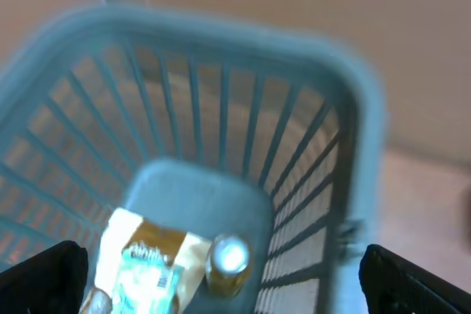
[request] Using column numbers that increase to the right, is the column of the silver-capped bottle at (228, 260) the smaller number compared with the brown packet at (129, 231)?
[reply] no
[request] A time-of-flight sensor at the camera times light round trips. Which gives the longer round trip: the silver-capped bottle at (228, 260) or the brown packet at (129, 231)?
[reply] the brown packet
[request] If you were moving the brown packet at (129, 231) instead, would you move it left or right, as the camera sees it, to put it dead centre?
[reply] right
[request] If the camera faces along -z, as in OpenGL, which would have the smaller z coordinate, the brown packet at (129, 231) or the silver-capped bottle at (228, 260)?
[reply] the brown packet
